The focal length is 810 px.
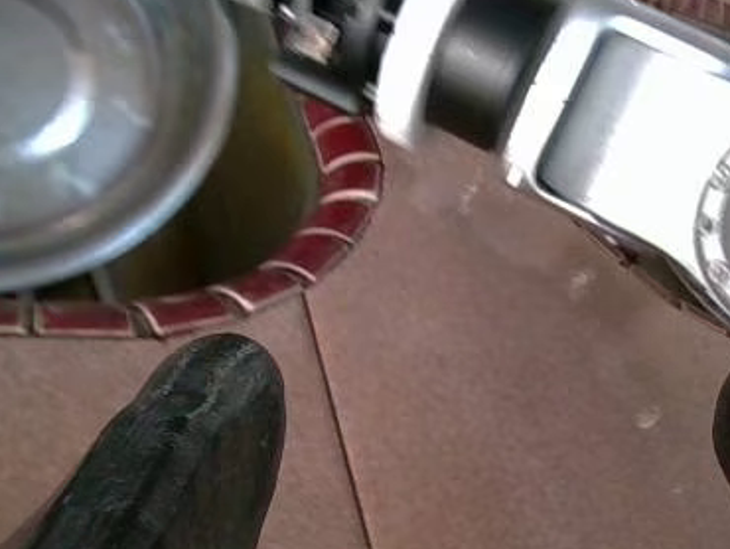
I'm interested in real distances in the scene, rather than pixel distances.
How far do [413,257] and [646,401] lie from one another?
0.252ft

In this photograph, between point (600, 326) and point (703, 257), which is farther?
point (600, 326)

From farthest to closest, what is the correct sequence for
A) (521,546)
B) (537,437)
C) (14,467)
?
1. (537,437)
2. (521,546)
3. (14,467)

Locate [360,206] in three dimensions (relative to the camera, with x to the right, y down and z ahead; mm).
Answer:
(-1, -19, 228)

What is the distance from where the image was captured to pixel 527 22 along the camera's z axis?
0.18m

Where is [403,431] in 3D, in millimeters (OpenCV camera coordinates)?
(9, 36, 180)

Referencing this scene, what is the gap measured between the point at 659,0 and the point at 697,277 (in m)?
0.43

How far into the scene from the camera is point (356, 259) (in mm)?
212

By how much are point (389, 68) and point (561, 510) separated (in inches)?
4.52

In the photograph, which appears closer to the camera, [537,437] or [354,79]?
[537,437]

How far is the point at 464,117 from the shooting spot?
205 mm

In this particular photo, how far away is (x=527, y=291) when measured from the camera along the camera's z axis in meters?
0.23

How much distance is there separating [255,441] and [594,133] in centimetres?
13.0

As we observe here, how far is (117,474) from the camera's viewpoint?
6.7 centimetres

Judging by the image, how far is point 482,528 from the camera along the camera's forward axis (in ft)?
0.55

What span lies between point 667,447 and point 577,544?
47 mm

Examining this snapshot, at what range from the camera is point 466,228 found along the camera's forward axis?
0.780 ft

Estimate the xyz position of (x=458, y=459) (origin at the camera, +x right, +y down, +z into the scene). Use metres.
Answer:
(0.022, 0.043, 0.180)

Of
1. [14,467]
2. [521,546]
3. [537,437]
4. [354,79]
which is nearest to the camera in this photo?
[14,467]

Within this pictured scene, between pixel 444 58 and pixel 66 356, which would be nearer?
pixel 66 356

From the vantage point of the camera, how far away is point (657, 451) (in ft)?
0.66

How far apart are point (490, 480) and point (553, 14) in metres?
0.11

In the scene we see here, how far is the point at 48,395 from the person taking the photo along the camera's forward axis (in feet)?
0.51
